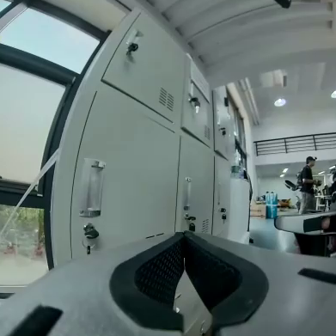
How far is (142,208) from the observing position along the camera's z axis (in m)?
0.311

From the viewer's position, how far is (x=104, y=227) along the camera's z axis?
23.8cm

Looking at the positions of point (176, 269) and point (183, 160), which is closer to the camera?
point (176, 269)

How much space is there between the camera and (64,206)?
0.190m

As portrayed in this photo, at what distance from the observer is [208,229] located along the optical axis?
553 millimetres

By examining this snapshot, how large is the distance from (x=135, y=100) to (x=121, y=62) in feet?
0.377

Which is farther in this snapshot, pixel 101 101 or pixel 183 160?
pixel 183 160

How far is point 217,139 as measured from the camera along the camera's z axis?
0.682 metres

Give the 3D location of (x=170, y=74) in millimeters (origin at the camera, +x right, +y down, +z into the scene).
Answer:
(5, -350, 423)

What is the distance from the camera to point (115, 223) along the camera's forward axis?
0.843 ft

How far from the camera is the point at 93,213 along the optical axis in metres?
0.226

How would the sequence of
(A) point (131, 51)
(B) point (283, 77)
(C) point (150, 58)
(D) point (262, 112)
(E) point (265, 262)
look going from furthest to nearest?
(D) point (262, 112)
(B) point (283, 77)
(C) point (150, 58)
(A) point (131, 51)
(E) point (265, 262)

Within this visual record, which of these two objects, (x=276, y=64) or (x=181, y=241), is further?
(x=276, y=64)

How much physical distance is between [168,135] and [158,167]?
0.112 m

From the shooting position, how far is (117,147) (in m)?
0.275

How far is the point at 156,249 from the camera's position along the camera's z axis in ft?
0.255

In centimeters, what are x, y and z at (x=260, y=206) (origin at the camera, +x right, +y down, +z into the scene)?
(290.8, 123.4, 342.8)

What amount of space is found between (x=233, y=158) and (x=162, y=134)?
801 mm

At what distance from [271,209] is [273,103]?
4.316 meters

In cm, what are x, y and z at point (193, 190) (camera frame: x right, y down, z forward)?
(9.8, 8.6, 48.4)

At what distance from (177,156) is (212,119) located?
413mm

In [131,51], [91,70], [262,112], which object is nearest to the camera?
[91,70]

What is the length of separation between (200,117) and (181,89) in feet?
0.518
